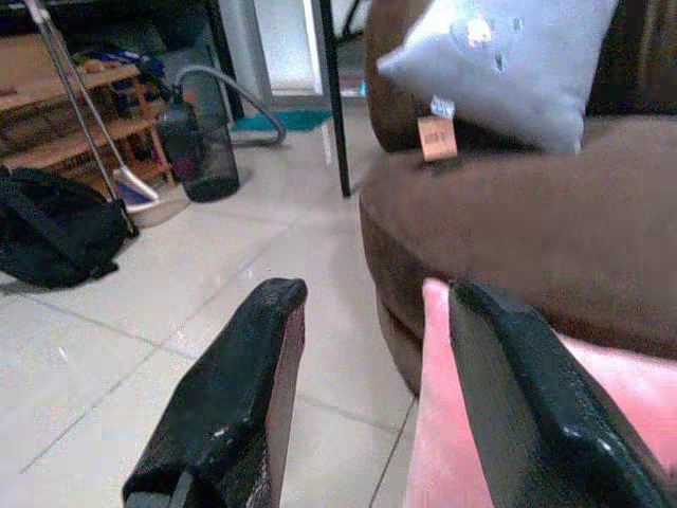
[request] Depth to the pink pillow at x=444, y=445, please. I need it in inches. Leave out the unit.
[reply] 15.6
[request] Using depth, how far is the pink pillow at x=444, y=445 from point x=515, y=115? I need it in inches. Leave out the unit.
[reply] 15.2
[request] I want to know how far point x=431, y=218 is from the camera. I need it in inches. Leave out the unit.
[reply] 19.8
